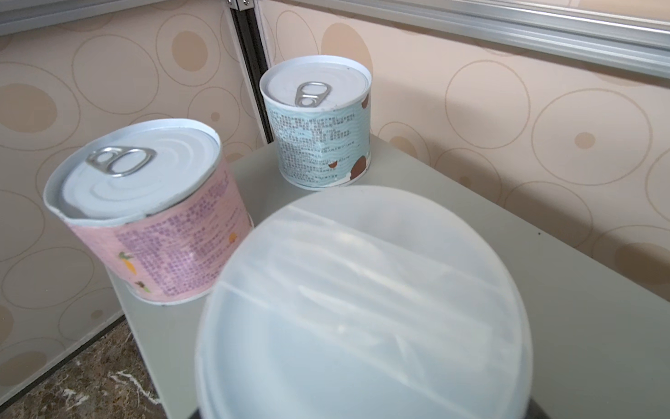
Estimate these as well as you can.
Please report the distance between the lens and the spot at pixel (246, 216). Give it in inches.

It's 7.5 in away.

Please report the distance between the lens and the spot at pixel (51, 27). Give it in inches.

It's 16.4 in away.

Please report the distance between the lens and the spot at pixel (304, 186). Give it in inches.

It's 9.0 in away.

